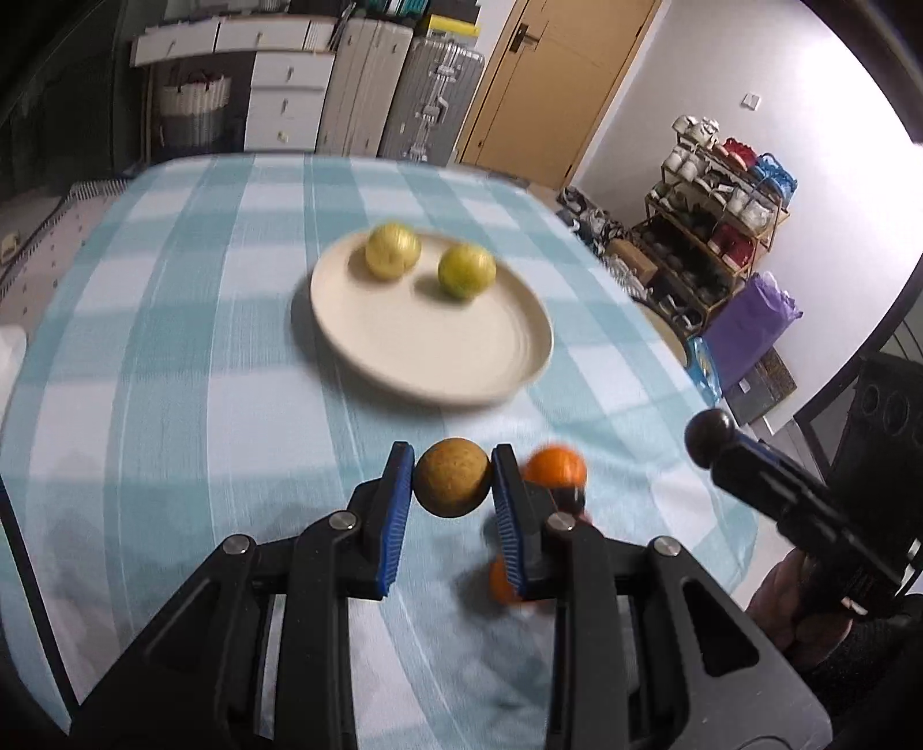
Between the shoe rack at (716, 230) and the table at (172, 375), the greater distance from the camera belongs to the shoe rack.
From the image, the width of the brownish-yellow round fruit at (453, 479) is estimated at 3 centimeters.
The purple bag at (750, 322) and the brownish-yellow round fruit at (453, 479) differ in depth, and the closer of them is the brownish-yellow round fruit.
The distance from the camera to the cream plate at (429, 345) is 27 centimeters.
